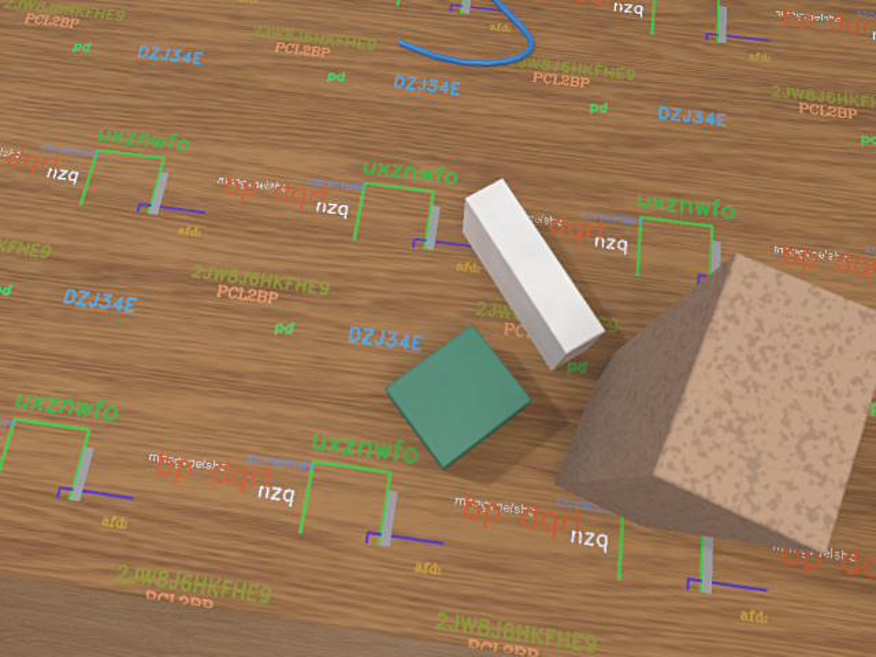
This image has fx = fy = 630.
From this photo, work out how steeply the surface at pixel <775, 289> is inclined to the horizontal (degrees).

0 deg

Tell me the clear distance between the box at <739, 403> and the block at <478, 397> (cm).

3.3 centimeters

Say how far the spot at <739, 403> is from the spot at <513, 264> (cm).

16.6 centimeters

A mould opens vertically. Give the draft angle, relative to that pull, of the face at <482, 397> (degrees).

90 deg

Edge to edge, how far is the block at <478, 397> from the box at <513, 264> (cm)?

2.9 centimeters

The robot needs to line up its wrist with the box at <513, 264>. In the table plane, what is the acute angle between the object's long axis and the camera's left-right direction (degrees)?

60 deg

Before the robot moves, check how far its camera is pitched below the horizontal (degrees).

75 deg

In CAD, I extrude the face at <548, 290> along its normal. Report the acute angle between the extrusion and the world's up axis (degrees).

0 deg

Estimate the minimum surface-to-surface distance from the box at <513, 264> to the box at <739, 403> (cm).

1.3 centimeters

